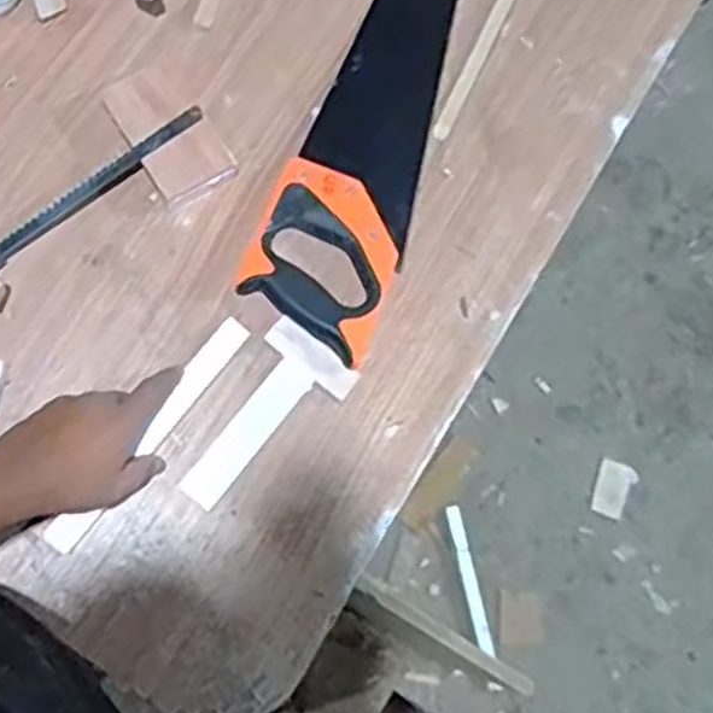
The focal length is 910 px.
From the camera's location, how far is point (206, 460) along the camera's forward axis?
0.684m

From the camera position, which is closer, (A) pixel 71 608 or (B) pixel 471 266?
(A) pixel 71 608

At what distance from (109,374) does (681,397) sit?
3.734ft

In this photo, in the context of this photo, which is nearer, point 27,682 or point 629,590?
point 27,682

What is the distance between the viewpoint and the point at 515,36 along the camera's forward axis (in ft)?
2.697

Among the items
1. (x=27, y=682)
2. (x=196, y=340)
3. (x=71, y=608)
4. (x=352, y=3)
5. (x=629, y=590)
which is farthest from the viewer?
(x=629, y=590)

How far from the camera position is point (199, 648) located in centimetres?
65.7

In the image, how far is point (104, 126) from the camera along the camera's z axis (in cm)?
72.5

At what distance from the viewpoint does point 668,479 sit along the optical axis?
5.125 feet

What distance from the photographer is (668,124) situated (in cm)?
169.3

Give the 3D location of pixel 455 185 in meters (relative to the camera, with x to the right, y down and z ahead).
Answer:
(0.076, -0.143, 0.784)

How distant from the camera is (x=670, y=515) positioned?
1.550 meters

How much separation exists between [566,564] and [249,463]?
92.6 cm

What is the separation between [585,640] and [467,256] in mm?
901

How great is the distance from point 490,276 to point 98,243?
1.051 feet

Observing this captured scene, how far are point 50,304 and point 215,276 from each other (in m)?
0.135

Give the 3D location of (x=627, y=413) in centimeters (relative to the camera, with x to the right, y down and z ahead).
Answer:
(41.3, 8.9, 156.1)

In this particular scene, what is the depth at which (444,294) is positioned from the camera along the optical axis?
2.492ft

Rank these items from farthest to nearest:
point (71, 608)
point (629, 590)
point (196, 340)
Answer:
point (629, 590), point (196, 340), point (71, 608)

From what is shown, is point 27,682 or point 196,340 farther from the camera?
point 196,340

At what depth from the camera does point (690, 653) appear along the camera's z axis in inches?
59.12

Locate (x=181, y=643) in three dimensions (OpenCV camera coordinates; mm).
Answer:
(-130, 211, 657)

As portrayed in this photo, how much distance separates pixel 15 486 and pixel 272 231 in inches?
11.88
